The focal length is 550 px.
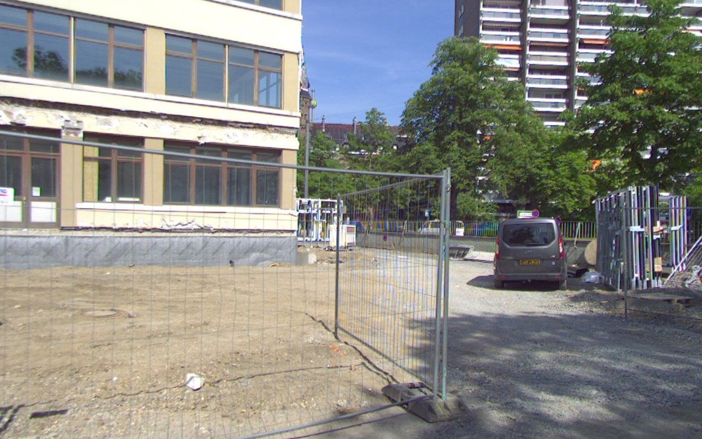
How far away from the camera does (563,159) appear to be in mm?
47446

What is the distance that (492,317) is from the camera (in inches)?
380

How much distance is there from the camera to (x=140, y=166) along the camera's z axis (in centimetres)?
2157

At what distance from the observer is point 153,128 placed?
2158 centimetres

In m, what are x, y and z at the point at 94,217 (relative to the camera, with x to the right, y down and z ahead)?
(-9.67, -0.09, 20.52)

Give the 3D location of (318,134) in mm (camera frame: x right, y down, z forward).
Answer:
(-3125, -7814, 52366)

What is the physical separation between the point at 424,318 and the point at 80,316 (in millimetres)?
5511

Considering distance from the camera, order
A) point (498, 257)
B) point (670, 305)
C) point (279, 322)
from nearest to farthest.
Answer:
1. point (279, 322)
2. point (670, 305)
3. point (498, 257)

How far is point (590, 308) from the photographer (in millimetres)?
10596

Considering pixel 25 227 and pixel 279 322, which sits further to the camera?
pixel 25 227

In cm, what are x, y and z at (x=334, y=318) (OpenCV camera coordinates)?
(-27, 151, 862)

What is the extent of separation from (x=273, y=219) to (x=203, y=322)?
16.2 m

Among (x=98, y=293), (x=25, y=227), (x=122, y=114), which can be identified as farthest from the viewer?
(x=122, y=114)

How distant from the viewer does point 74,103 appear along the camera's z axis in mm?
20291

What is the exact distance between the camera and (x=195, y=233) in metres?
22.5

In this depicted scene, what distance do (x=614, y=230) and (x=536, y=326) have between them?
6689mm

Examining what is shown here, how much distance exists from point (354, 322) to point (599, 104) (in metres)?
18.6

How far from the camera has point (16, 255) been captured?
19247mm

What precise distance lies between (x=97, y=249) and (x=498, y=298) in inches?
604

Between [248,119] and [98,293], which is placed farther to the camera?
[248,119]

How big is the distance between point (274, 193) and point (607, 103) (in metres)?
14.5

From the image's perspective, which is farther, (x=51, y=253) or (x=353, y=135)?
(x=353, y=135)

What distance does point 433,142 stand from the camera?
107 feet
